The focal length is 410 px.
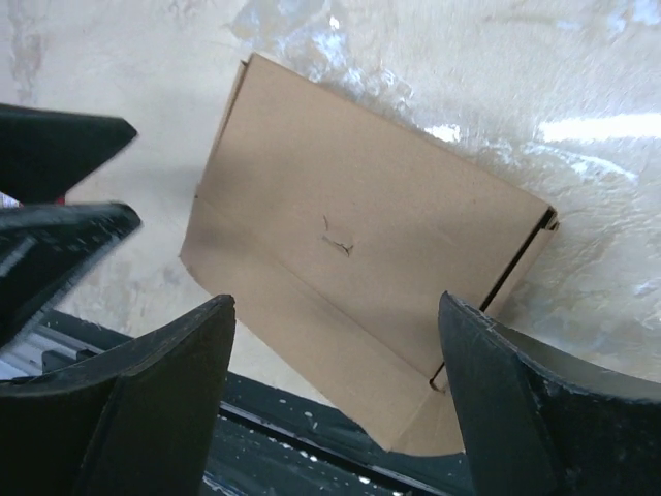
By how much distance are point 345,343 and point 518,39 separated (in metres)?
0.171

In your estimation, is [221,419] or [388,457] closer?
[388,457]

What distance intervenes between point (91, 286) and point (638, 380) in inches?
19.39

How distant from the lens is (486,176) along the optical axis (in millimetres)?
163

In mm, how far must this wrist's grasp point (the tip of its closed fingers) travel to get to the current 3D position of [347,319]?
52

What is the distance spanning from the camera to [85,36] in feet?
1.305

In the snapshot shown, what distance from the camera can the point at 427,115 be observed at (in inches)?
8.84

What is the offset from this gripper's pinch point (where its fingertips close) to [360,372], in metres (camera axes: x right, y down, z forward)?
(0.012, 0.039, 0.048)

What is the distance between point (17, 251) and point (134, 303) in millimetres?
266

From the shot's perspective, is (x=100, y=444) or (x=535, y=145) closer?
(x=100, y=444)

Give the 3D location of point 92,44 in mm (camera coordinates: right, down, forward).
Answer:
(-241, -205, 392)

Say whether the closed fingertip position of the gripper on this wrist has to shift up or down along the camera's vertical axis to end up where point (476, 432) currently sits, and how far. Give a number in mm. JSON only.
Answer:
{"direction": "down", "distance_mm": 28}

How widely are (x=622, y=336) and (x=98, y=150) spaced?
278mm

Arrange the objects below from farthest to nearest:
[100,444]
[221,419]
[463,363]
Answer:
1. [221,419]
2. [463,363]
3. [100,444]

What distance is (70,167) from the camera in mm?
215

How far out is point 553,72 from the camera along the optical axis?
19.0 cm

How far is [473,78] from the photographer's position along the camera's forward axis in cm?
21.0

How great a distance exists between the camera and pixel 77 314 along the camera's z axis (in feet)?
1.528

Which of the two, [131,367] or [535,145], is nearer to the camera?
[131,367]

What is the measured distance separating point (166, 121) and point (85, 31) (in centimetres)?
15.8

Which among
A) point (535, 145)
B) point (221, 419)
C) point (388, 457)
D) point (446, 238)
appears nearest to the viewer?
point (446, 238)

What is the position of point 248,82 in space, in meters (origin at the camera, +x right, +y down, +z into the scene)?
(-0.050, -0.096, 0.225)

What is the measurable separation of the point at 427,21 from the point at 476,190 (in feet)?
0.376

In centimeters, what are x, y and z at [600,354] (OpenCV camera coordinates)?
(12.5, 4.8, 19.2)

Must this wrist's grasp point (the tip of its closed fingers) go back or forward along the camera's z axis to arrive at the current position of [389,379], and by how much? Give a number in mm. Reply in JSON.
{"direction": "forward", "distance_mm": 40}

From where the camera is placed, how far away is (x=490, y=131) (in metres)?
0.208

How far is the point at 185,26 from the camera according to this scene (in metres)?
0.320
